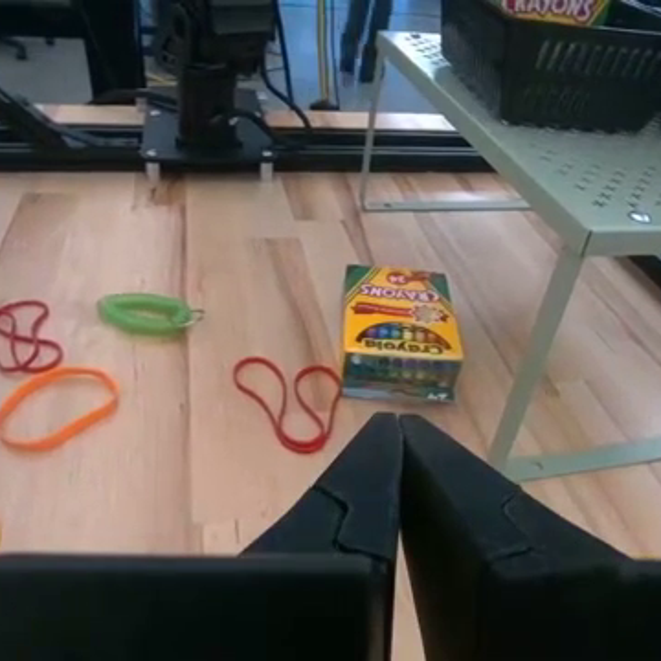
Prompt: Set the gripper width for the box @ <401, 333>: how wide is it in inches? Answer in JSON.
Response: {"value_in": 2.9}

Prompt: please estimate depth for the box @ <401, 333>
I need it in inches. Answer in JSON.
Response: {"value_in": 14.8}

